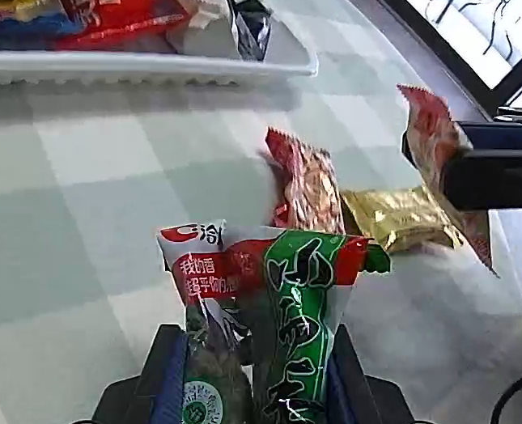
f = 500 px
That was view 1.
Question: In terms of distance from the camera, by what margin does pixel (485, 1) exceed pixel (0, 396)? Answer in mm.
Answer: 2718 mm

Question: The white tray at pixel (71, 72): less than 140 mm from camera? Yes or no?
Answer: no

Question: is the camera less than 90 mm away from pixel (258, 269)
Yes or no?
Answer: no

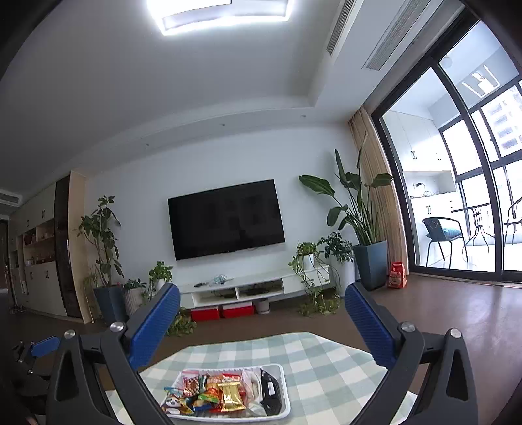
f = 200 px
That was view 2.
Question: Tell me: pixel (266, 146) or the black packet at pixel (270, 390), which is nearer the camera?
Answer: the black packet at pixel (270, 390)

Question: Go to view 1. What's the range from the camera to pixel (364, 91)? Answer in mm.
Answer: 411 mm

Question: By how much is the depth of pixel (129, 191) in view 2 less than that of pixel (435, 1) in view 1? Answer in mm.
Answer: 377 mm

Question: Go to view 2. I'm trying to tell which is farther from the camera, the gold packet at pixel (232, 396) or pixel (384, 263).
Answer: pixel (384, 263)

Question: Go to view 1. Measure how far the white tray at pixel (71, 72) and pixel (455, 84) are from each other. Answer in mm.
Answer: 2452 mm

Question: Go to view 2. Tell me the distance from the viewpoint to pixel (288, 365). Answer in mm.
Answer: 423 mm

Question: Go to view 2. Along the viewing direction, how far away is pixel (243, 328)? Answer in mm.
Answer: 1750 mm

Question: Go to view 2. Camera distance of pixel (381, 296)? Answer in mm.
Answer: 1756 mm

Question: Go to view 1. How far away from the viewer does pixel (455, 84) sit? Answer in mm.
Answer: 2334 mm

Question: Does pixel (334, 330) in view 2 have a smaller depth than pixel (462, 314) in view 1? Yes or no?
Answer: no

